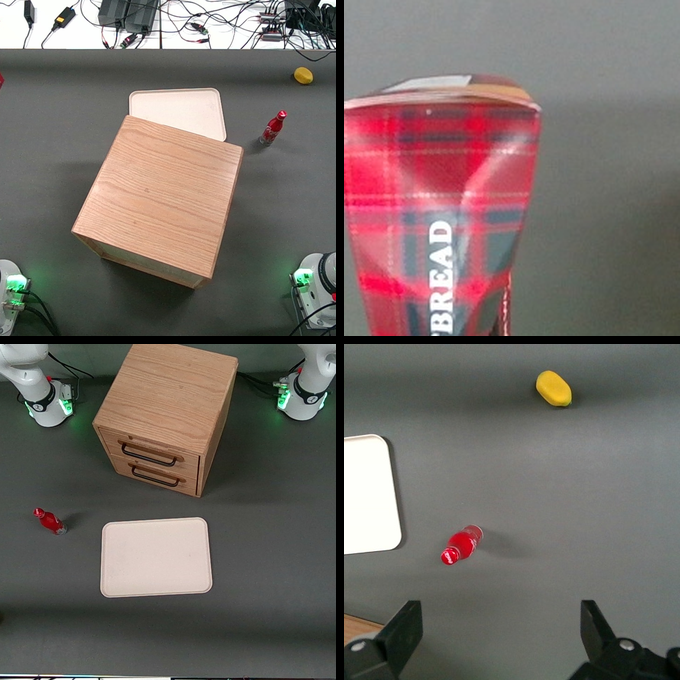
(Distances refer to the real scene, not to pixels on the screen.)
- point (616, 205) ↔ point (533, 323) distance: 17 cm
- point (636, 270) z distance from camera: 65 cm
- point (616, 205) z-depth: 62 cm
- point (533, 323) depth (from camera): 66 cm
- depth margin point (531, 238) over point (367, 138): 52 cm
